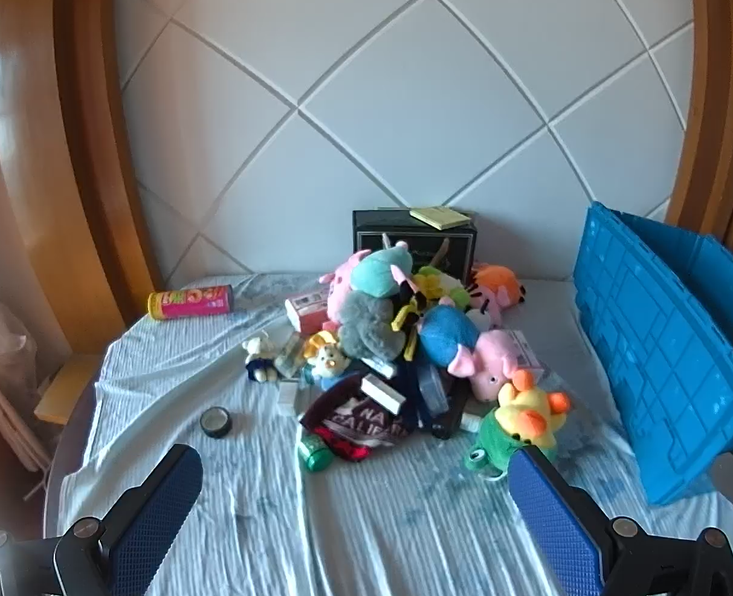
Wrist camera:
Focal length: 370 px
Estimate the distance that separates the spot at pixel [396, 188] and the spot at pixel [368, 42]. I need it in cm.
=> around 37.0 cm
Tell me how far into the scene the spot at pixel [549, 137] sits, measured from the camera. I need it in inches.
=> around 31.6 in
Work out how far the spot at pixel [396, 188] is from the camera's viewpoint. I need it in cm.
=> around 89.1 cm
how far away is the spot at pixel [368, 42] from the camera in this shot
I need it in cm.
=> around 69.4 cm
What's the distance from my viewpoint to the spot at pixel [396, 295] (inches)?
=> around 26.5 in
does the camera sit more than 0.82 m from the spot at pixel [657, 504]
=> nope
